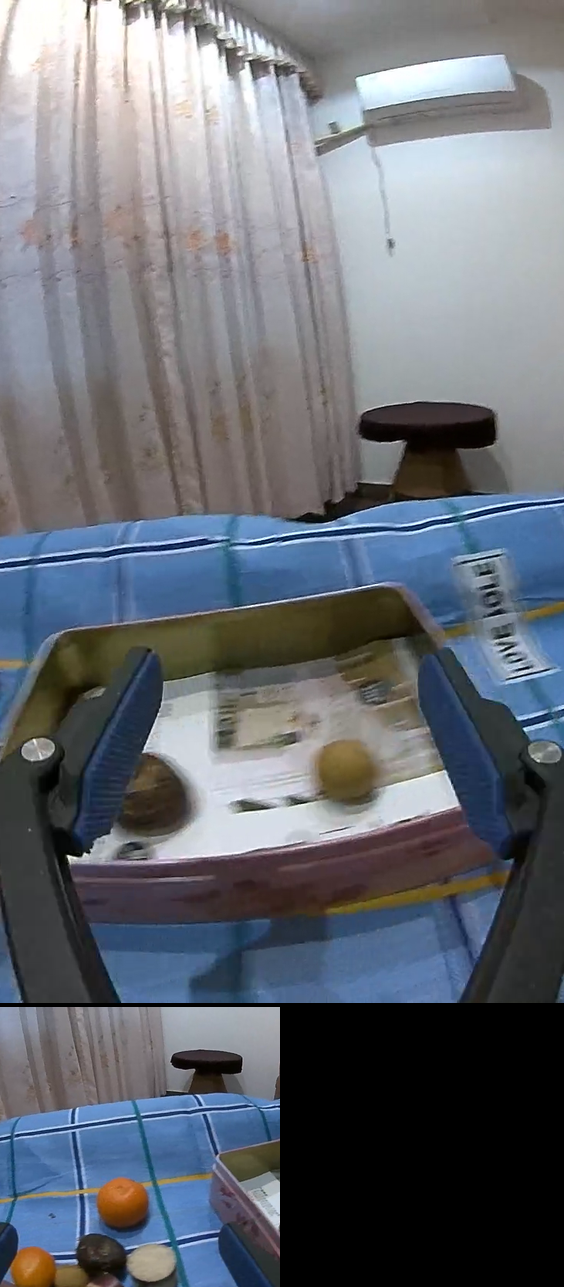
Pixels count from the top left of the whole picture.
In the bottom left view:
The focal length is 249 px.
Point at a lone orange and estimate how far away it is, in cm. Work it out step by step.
Location: (122, 1202)
Opposite edges: (96, 1203), (148, 1203)
Size in the image = 148 - 96 = 52 px
Actual size: about 4.6 cm
Distance = focal length * actual size / size in the image = 249 * 4.6 / 52 = 22.0 cm
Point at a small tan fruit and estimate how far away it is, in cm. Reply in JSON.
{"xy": [71, 1280], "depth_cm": 15.4}
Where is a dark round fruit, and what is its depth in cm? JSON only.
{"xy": [101, 1252], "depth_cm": 16.9}
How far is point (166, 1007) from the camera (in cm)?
211.8
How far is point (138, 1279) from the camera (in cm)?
14.4
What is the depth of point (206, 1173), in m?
0.263
